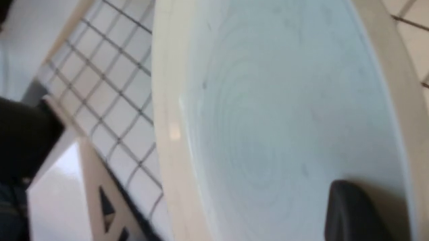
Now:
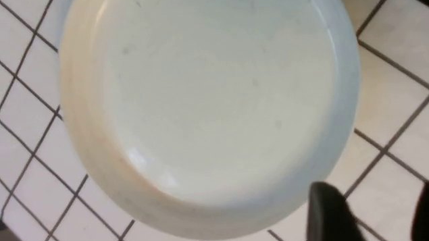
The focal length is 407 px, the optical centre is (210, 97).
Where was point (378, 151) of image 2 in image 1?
out of view
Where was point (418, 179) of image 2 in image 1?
out of view
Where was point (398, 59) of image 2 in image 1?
out of view
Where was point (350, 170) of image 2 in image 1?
out of view
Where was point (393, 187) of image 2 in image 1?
out of view
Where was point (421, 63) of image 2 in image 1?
out of view
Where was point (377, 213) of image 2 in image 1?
out of view
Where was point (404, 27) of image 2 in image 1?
out of view
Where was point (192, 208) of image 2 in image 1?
out of view
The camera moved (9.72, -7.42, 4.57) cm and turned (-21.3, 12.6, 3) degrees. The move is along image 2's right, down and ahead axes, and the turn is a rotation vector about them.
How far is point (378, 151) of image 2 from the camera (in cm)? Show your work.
In image 1: out of view, so can't triangulate
Estimated depth: about 26.1 cm
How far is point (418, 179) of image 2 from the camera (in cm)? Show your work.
In image 1: out of view, so can't triangulate
Estimated depth: about 25.3 cm
